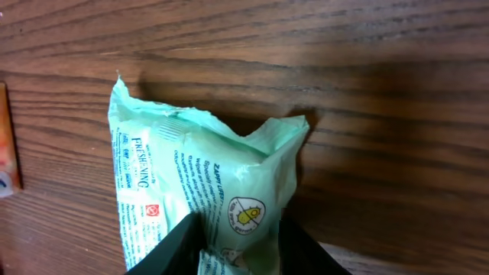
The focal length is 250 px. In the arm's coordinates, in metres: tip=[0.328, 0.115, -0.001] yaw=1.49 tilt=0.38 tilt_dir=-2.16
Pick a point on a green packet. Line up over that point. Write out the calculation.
Green packet: at (191, 176)
Where the gripper would land: (241, 227)
Offset right in the image ≈ -0.017 m
Offset up in the image ≈ 0.022 m
Image right, in the arm's axes = (cos(yaw), sin(yaw)) = (cos(1.49), sin(1.49)) = (0.081, 0.997)
Image up, in the arm's axes = (-sin(yaw), cos(yaw)) = (-0.997, 0.081)
Move = offset right × image right + offset up × image up = -0.017 × (0.081, 0.997) + 0.022 × (-0.997, 0.081) = (-0.023, -0.015) m
Goal = tip + move = (0.328, 0.115) + (-0.023, -0.015) = (0.305, 0.100) m
Distance to move = √((-0.023)² + (-0.015)²) = 0.027 m
Already lined up (within 0.02 m)? 0.027 ≥ 0.02, so no
